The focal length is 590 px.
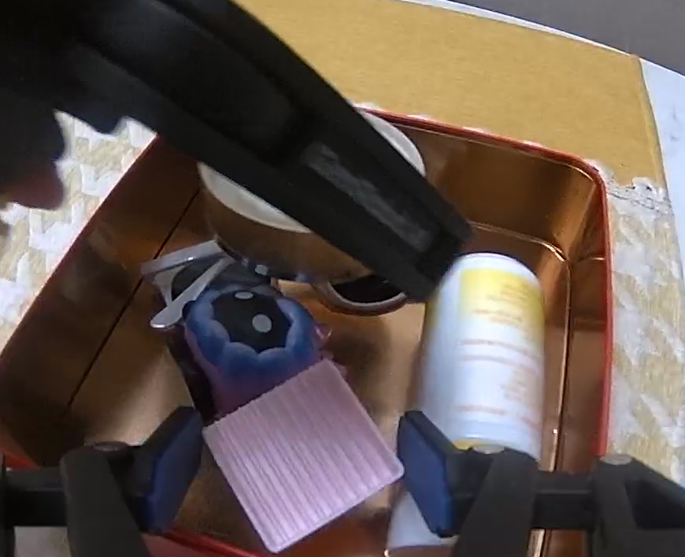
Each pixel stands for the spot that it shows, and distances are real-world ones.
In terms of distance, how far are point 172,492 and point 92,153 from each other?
0.893 ft

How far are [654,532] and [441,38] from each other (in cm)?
39.9

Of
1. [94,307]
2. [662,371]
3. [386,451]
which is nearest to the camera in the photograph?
[386,451]

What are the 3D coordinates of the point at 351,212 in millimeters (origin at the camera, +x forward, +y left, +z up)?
(93, -1, 11)

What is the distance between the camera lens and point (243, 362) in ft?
0.565

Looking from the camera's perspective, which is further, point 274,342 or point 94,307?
point 94,307

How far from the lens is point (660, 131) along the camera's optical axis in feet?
1.149

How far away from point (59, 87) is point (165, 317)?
0.159m

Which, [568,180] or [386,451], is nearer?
[386,451]

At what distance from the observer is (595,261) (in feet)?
0.679

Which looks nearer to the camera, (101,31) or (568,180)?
(101,31)

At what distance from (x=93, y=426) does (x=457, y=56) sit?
1.085 ft

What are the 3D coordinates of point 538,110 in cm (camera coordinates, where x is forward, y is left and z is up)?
(35.1, -12.6, 10.7)

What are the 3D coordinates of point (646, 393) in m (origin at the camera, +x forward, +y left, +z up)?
(0.227, -0.132, -0.049)

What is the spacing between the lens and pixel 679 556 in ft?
0.190

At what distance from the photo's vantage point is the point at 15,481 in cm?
8.1

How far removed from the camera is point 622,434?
21.5cm

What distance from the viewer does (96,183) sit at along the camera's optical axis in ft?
0.994

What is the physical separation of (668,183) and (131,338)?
1.022 feet

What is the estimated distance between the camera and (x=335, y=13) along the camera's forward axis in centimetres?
42.5

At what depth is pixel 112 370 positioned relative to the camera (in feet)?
0.724

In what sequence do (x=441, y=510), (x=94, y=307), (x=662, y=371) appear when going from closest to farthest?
(x=441, y=510)
(x=94, y=307)
(x=662, y=371)

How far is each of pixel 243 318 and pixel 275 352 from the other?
1.5 cm
